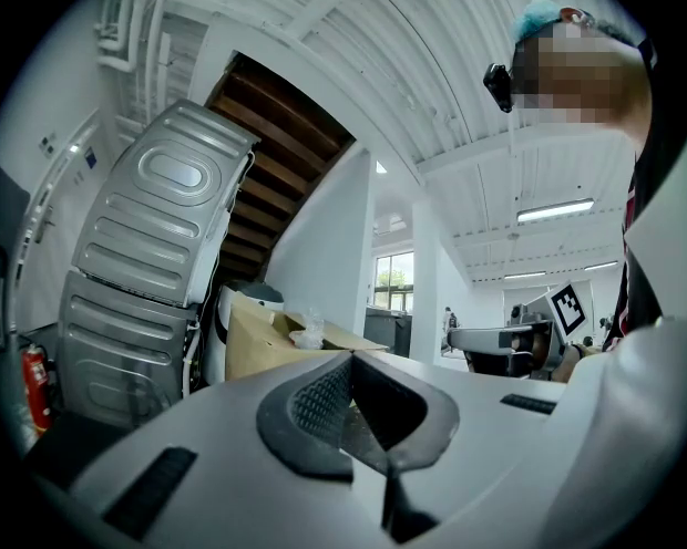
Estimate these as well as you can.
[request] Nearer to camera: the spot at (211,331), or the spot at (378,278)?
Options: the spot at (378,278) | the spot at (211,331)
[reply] the spot at (211,331)
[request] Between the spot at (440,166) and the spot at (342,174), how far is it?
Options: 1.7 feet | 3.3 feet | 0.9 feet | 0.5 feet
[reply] 3.3 feet
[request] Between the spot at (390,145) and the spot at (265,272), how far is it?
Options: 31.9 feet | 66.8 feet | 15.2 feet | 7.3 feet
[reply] 7.3 feet
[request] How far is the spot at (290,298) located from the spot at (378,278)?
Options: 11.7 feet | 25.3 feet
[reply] 11.7 feet
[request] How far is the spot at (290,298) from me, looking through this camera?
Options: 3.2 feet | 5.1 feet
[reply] 5.1 feet
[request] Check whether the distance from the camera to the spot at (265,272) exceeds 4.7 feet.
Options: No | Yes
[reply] Yes
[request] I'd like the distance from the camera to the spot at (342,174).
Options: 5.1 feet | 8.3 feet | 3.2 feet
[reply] 5.1 feet
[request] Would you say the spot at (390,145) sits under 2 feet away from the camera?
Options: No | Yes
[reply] No
